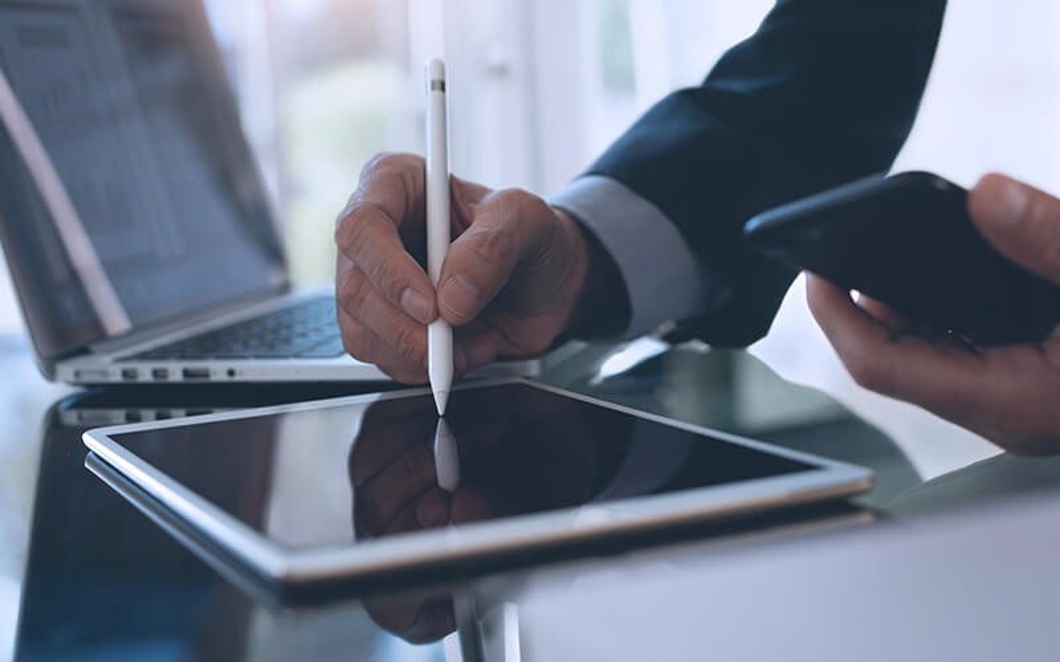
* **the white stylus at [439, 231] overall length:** 17.0 cm.
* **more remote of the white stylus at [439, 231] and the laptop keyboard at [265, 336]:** The laptop keyboard.
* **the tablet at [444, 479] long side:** 28.5 cm.
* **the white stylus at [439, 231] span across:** 0.9 cm.
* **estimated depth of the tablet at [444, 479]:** 55.5 cm.
